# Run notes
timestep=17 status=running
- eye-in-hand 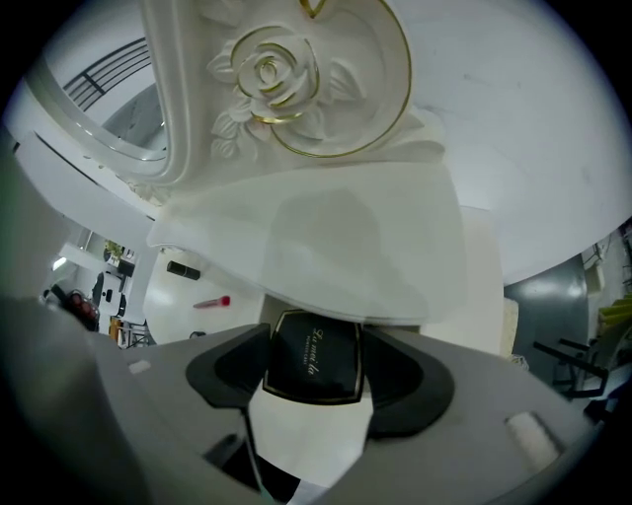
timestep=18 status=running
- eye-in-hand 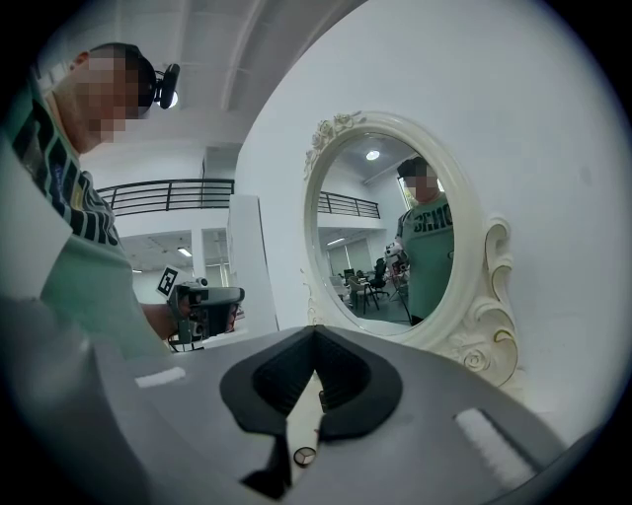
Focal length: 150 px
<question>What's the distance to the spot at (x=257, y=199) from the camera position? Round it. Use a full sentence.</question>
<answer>The picture puts the spot at (x=257, y=199) at a depth of 129 cm.</answer>
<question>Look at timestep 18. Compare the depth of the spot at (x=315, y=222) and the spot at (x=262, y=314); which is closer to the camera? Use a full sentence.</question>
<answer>Between the spot at (x=315, y=222) and the spot at (x=262, y=314), the lens is nearest to the spot at (x=315, y=222).</answer>
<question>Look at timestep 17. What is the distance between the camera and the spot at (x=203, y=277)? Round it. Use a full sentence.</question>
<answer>From where the picture was taken, the spot at (x=203, y=277) is about 29 cm away.</answer>
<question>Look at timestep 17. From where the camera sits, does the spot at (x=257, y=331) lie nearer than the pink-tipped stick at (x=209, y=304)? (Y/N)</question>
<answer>Y.</answer>
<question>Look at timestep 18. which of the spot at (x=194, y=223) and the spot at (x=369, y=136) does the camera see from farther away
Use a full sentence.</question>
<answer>As for the spot at (x=194, y=223) and the spot at (x=369, y=136), the farther away is the spot at (x=194, y=223).</answer>
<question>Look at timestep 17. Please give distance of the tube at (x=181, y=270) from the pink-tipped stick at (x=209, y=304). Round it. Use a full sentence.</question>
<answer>The tube at (x=181, y=270) and the pink-tipped stick at (x=209, y=304) sit about 10 cm from each other.</answer>
